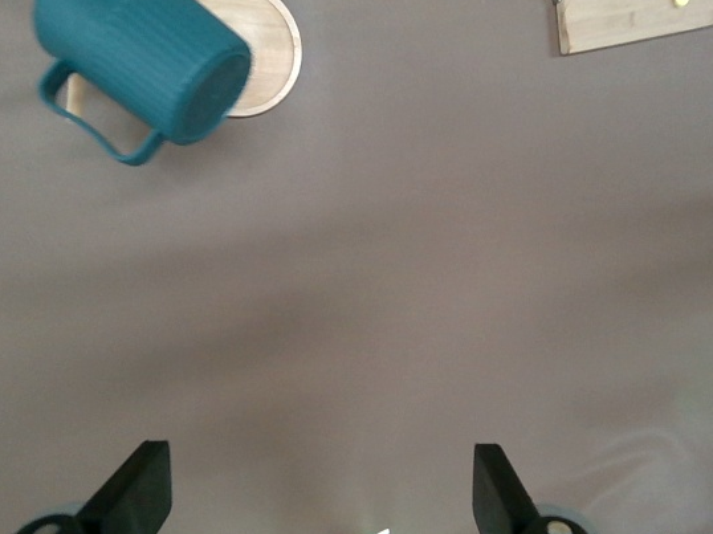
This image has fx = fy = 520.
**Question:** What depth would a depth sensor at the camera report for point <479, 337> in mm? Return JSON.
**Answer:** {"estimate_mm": 694}

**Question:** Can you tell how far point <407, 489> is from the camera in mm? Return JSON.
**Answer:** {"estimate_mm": 724}

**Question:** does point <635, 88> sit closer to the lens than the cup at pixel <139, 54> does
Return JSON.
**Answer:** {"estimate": false}

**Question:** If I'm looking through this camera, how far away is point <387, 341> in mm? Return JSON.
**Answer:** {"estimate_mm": 659}

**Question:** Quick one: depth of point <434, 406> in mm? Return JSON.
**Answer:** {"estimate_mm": 702}

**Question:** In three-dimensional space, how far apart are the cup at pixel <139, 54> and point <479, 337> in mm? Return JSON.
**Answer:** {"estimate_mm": 549}

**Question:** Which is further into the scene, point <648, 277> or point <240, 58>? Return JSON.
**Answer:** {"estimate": "point <648, 277>"}

